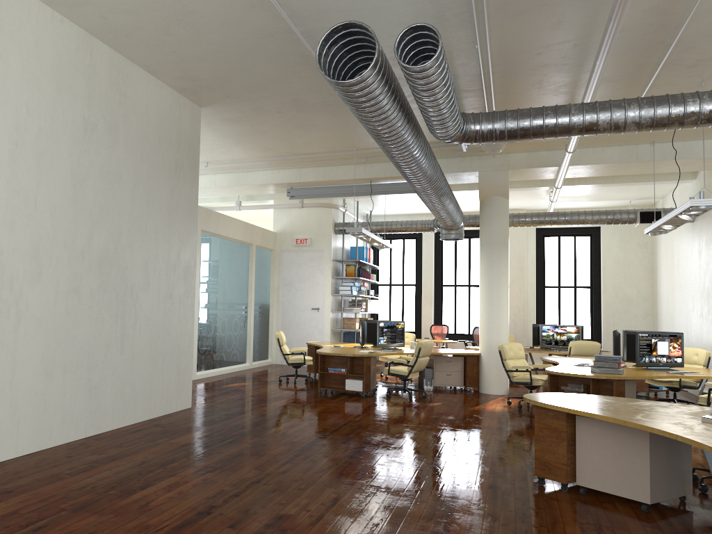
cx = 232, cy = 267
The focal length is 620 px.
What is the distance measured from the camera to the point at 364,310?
666 inches

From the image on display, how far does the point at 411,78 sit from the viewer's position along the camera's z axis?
5.09 m

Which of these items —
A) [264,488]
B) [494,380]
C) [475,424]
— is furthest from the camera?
[494,380]

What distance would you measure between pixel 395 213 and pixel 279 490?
584 inches

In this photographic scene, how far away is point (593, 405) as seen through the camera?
5184 millimetres

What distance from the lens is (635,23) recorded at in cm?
621

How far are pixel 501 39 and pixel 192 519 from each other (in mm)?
5797

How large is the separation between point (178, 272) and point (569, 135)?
5.02 metres

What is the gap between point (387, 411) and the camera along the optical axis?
9.13m

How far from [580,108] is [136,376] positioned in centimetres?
580

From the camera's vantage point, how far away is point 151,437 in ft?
22.4

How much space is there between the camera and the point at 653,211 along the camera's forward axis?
12.5 m

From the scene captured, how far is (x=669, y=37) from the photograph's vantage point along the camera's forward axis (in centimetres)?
650

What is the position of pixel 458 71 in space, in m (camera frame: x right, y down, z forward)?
(2.78, -2.40, 7.58)

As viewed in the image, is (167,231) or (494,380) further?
(494,380)

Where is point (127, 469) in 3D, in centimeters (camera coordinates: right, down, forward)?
(-94, 180, 549)

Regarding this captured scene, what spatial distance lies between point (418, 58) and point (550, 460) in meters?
3.65

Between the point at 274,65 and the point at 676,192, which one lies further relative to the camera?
the point at 676,192

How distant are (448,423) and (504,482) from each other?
287cm

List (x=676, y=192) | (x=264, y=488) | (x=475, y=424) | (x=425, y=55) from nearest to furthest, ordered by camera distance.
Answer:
(x=264, y=488), (x=425, y=55), (x=475, y=424), (x=676, y=192)

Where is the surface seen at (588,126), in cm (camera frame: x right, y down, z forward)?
(366, -145, 635)

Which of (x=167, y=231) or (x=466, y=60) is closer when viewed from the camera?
(x=466, y=60)

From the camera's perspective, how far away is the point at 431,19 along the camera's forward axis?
6.24 m
